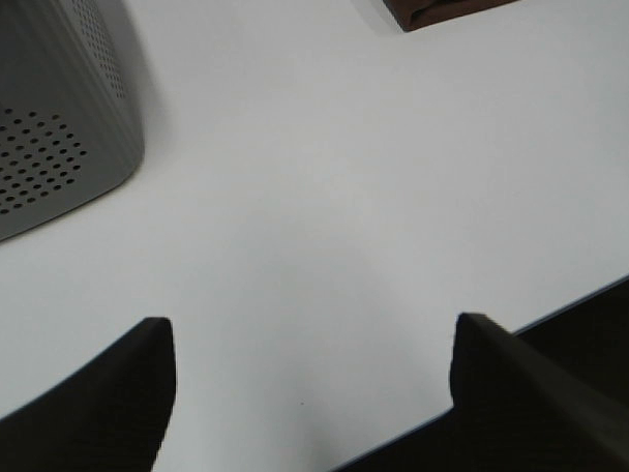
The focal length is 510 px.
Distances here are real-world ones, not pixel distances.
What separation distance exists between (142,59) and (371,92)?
0.767ft

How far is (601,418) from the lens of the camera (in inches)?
3.03

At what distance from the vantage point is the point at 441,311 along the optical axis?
1.175ft

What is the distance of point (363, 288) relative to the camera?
0.371 metres

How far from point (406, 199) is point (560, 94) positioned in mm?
171

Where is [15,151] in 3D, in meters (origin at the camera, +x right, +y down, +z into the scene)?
(-0.202, -0.057, 0.344)

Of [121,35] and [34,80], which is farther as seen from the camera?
[121,35]

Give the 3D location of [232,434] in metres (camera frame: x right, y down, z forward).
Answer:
(-0.052, 0.126, 0.332)

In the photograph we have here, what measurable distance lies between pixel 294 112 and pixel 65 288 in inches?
9.35

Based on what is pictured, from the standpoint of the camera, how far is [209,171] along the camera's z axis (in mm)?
434

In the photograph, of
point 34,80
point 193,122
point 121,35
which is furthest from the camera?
point 121,35

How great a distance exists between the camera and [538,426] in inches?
3.29

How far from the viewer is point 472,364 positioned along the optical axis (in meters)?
0.110

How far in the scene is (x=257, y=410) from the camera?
33.7 centimetres

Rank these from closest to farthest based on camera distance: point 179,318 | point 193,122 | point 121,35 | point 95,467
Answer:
point 95,467
point 179,318
point 193,122
point 121,35

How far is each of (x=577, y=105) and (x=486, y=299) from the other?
0.657ft

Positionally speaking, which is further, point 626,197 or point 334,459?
point 626,197

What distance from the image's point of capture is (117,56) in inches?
19.81

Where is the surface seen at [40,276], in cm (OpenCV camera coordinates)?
(-21.2, 3.1, 39.8)

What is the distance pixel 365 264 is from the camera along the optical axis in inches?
14.94

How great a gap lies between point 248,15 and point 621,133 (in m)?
0.366

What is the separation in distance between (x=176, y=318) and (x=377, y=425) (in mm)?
158

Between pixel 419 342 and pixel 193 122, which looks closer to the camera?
pixel 419 342
